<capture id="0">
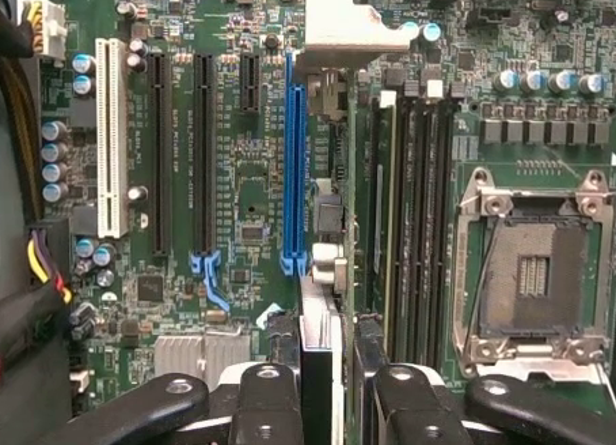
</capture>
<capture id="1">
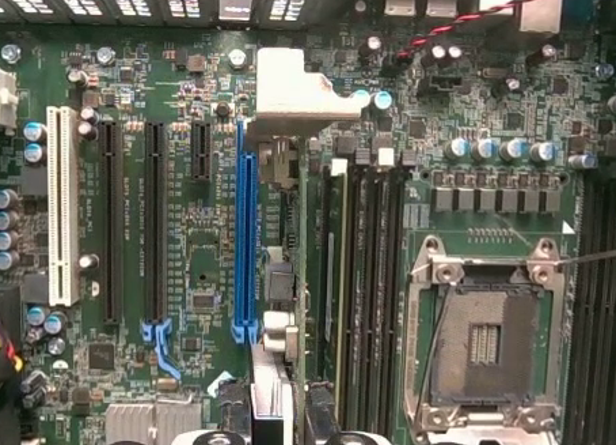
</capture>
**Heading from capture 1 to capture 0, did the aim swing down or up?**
Down.

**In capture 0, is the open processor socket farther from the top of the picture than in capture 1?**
No.

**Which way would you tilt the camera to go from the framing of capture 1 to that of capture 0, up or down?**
Down.

